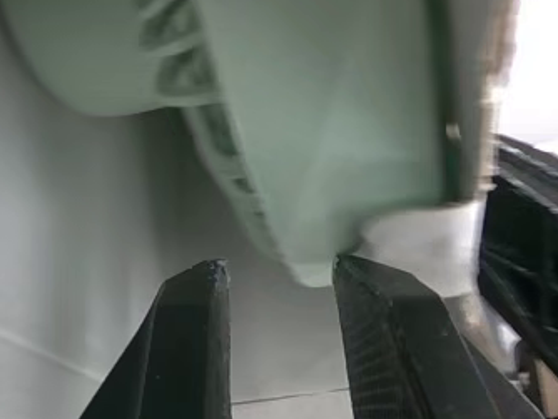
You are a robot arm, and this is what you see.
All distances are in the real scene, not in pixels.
Prompt: What's the straight distance from point [473, 100] over to point [483, 369]? Round it.
Response: about 1 inch

Prompt: between point [465, 364] and point [527, 179] which is further from camera
Response: point [527, 179]

Prompt: camera to point [483, 369] distance pls
Round it.
Response: about 3 inches

Prompt: Need to know the nearer one: point [306, 242] or point [473, 100].
Response: point [473, 100]

Prompt: Camera distance of point [207, 279]? Round it.
Response: about 3 inches

Prompt: Tell me the distance between the camera and point [321, 149]. Round it.
Response: about 3 inches

